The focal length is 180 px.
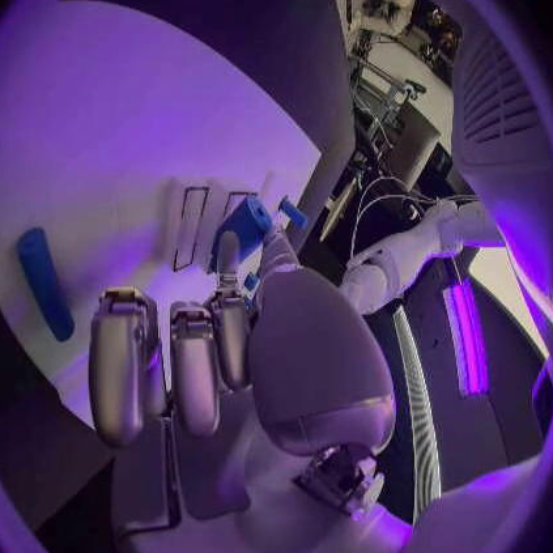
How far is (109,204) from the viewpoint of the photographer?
0.058 metres

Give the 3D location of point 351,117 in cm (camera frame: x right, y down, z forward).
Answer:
(16.9, -28.1, 31.2)

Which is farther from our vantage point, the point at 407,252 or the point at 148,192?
the point at 407,252

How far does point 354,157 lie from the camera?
0.657 meters

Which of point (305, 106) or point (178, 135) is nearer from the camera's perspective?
point (178, 135)

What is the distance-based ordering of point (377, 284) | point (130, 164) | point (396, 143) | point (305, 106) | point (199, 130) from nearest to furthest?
1. point (130, 164)
2. point (199, 130)
3. point (305, 106)
4. point (377, 284)
5. point (396, 143)

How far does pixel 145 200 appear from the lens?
0.078 meters

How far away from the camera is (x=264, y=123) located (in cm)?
12.6

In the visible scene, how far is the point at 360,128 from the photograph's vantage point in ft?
1.704

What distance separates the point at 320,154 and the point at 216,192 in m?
0.254

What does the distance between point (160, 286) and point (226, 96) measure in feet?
0.407

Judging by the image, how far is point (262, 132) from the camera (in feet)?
0.428

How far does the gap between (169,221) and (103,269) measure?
0.161 feet

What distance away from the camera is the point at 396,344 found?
2467 millimetres

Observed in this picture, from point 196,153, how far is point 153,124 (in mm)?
34

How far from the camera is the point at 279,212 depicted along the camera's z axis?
25.7cm

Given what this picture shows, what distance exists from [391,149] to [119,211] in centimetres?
164.3

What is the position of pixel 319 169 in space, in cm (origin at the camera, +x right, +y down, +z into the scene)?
(9.0, -17.5, 33.1)

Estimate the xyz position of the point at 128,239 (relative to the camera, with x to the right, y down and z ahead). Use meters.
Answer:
(-0.086, -0.018, 0.079)

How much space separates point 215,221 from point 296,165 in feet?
0.495

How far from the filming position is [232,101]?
89 mm

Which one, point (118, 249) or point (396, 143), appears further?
point (396, 143)

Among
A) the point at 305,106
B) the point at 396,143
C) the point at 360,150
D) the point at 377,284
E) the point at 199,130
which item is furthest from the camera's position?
the point at 396,143
